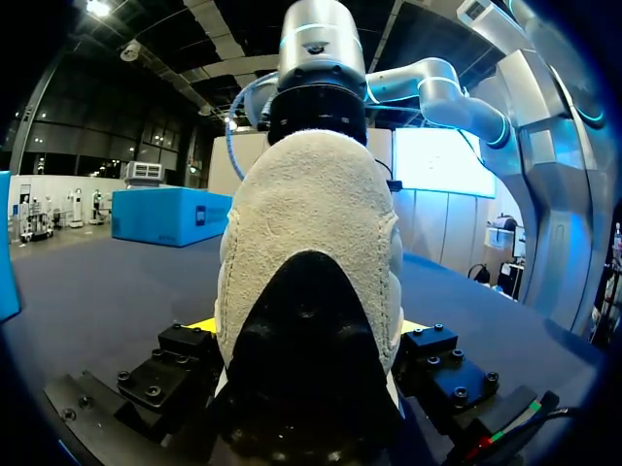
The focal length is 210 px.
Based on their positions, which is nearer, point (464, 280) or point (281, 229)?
point (281, 229)

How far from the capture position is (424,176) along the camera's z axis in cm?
168.9

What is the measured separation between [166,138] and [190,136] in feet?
2.997

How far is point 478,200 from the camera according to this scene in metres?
1.827

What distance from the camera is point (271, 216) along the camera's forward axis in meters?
0.065

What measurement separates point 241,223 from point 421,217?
2435 millimetres

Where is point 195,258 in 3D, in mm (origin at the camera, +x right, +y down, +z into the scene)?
(-219, 41, 354)

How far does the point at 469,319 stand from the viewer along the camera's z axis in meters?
0.173

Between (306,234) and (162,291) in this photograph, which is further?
(162,291)

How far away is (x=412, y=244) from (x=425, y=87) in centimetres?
209.2

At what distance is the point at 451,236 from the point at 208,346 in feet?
8.742

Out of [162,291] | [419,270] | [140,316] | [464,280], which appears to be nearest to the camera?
[140,316]

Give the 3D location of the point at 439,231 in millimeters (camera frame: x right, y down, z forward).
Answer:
(1550, -73, 2093)

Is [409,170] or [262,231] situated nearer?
[262,231]

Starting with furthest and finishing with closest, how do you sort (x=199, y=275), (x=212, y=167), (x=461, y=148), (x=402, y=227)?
1. (x=212, y=167)
2. (x=402, y=227)
3. (x=461, y=148)
4. (x=199, y=275)

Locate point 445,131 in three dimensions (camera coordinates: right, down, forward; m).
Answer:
(1.329, -1.037, 1.481)

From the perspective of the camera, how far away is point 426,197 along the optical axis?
2055 millimetres

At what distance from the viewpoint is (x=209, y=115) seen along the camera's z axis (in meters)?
5.153

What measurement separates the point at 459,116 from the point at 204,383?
60.0cm

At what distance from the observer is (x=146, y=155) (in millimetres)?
4071

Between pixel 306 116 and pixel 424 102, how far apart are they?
0.440m

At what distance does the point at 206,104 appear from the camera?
467.6 cm

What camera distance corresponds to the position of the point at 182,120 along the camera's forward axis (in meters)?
4.911
